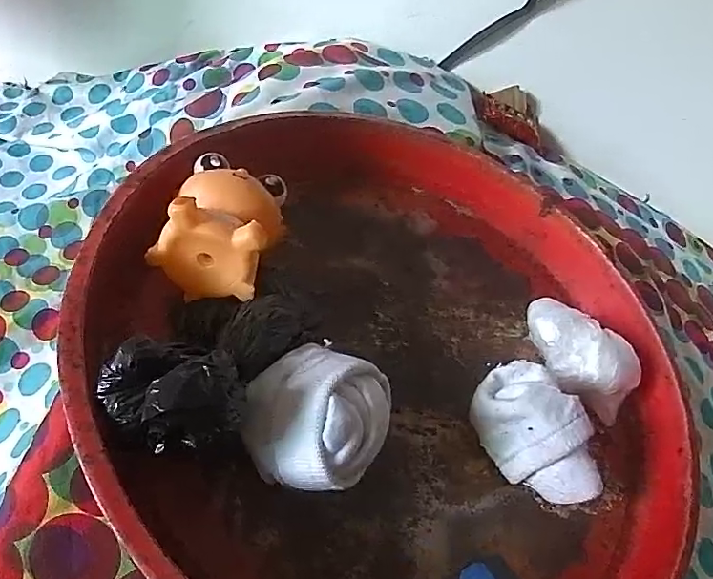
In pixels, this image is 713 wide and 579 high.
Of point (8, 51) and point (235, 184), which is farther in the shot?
point (8, 51)

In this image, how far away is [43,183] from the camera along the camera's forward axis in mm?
471

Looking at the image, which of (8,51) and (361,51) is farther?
(8,51)

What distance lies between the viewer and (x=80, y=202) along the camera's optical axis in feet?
1.297

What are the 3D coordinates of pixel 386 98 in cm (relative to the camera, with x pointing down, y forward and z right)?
(-13.5, 40.4, 2.6)

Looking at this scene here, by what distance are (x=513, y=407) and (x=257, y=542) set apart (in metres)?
0.121

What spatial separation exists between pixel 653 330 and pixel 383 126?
0.201 m

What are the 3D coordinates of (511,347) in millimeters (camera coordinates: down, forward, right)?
(30, 321, 87)

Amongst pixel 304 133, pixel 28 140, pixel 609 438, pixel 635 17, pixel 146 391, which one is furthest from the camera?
pixel 28 140

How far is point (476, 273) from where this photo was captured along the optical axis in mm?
351

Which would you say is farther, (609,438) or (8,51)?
(8,51)

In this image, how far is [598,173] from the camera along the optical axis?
1.690 feet

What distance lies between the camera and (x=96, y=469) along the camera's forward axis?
0.164m

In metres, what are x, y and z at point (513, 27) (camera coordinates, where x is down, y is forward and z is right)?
(-0.219, 0.445, 0.139)

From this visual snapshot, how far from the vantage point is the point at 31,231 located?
0.380 m

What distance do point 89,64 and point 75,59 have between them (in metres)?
0.016

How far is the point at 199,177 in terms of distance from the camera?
0.862ft

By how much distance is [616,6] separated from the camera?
15.99 inches

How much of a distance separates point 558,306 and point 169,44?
1.387ft

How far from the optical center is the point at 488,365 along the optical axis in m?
0.306

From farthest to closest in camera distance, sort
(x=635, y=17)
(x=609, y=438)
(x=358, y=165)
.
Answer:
(x=635, y=17)
(x=358, y=165)
(x=609, y=438)

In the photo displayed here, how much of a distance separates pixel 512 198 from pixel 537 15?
18.4 cm

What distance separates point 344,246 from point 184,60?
0.290 metres
